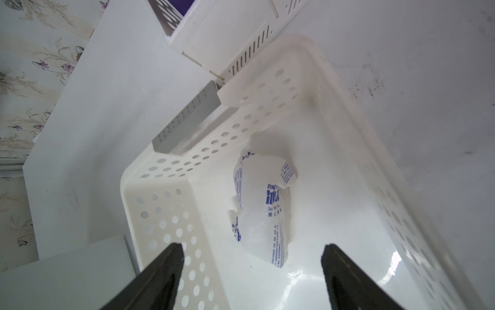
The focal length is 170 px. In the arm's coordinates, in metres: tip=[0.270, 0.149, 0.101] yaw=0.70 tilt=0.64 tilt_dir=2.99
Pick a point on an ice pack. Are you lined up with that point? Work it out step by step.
Ice pack: at (265, 209)
Where the gripper would land if lowered vertically: (285, 212)
Gap right in the image ~ -0.013 m
Gap up in the image ~ 0.005 m
Image right, in the arm's axes = (cos(yaw), sin(yaw)) = (cos(0.70), sin(0.70)) = (0.765, 0.644)
Image up, in the arm's axes = (-sin(yaw), cos(yaw)) = (-0.644, 0.765)
Move = gap right * image right + gap up * image up = -0.013 * (0.765, 0.644) + 0.005 * (-0.644, 0.765) = (-0.013, -0.005) m
Goal = tip + move = (0.270, 0.149) + (-0.013, -0.005) = (0.257, 0.144) m
Distance to move = sqrt((-0.013)**2 + (-0.005)**2) = 0.014 m
Lined up (within 0.02 m)? 0.014 < 0.02, so yes
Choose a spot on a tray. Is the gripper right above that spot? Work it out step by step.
Tray: at (166, 215)
Where the gripper would land if lowered vertically: (285, 212)
Gap right in the image ~ -0.129 m
Gap up in the image ~ -0.015 m
Image right, in the arm's axes = (cos(yaw), sin(yaw)) = (cos(0.70), sin(0.70)) = (0.765, 0.644)
Image up, in the arm's axes = (-sin(yaw), cos(yaw)) = (-0.644, 0.765)
Move = gap right * image right + gap up * image up = -0.129 * (0.765, 0.644) + (-0.015) * (-0.644, 0.765) = (-0.089, -0.095) m
Goal = tip + move = (0.270, 0.149) + (-0.089, -0.095) = (0.181, 0.054) m
Distance to move = sqrt((-0.089)**2 + (-0.095)**2) = 0.130 m
Lined up (within 0.02 m)? 0.130 >= 0.02, so no
